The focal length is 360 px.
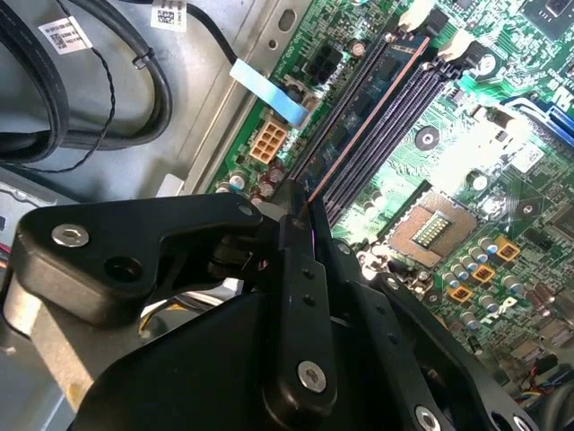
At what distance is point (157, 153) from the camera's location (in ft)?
0.624

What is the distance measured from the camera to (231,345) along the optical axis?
71 millimetres

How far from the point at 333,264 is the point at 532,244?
6.29 inches

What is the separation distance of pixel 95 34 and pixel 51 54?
26mm

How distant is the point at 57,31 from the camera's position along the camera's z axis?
157 millimetres

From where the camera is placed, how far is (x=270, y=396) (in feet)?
0.200

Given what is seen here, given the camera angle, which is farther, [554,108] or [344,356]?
[554,108]

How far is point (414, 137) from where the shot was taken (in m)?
0.174

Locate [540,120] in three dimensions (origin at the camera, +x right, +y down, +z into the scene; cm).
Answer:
(11.4, -4.2, 15.7)

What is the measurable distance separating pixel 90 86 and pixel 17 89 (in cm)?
3.3

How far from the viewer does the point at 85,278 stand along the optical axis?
0.205 feet

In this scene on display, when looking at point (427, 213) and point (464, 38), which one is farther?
point (427, 213)

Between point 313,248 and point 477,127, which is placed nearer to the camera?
point 313,248

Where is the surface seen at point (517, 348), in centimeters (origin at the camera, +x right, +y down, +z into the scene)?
(16.1, 9.3, 24.4)

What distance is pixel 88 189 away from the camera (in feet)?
0.647

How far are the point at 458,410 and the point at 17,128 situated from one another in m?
0.221

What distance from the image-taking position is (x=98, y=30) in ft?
0.519
